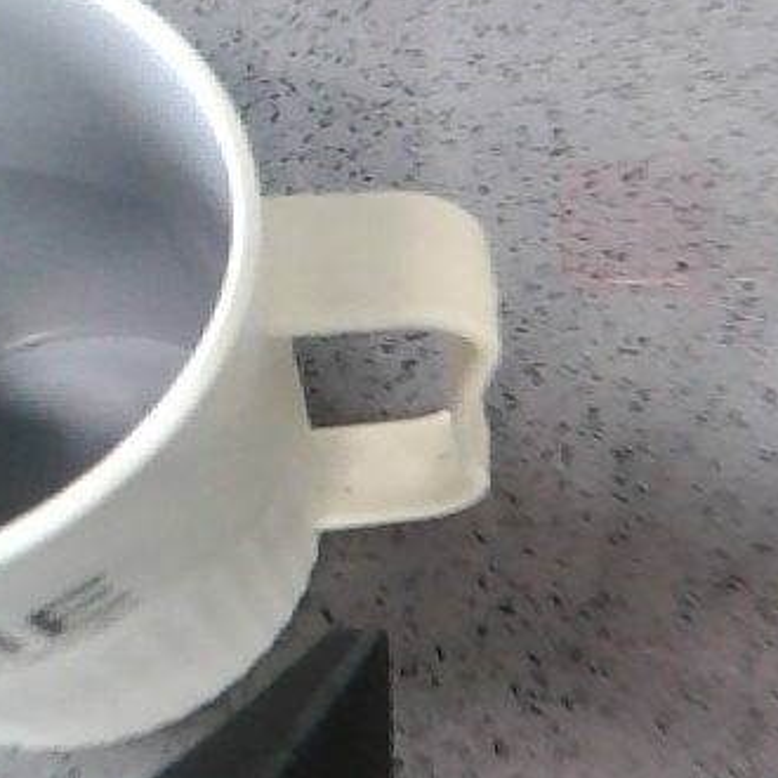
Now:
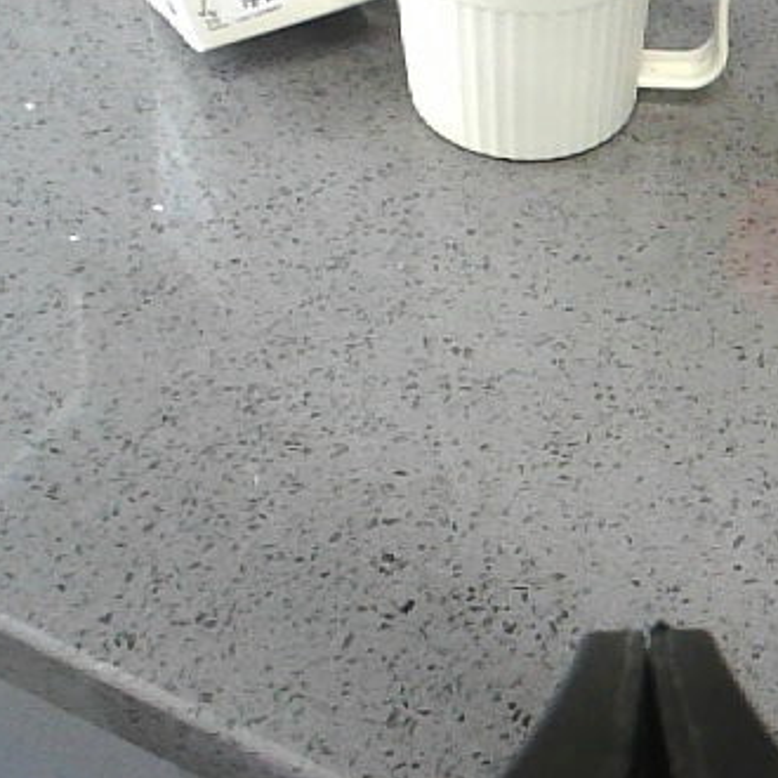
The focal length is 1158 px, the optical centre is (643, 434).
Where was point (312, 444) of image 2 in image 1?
out of view
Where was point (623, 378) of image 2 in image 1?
out of view
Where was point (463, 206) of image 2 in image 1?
out of view
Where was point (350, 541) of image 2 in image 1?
out of view
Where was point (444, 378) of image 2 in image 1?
out of view
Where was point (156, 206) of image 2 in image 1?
out of view
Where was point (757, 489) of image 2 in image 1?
out of view
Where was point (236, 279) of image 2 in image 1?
out of view
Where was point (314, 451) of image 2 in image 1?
out of view
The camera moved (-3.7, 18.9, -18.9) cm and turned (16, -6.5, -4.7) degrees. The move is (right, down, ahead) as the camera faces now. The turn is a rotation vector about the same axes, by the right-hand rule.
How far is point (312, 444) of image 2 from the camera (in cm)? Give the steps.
Match in image 1: out of view, so can't triangulate
Depth ≈ 29.5 cm
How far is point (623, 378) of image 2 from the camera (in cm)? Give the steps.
Match in image 1: out of view, so can't triangulate
Depth ≈ 31.8 cm
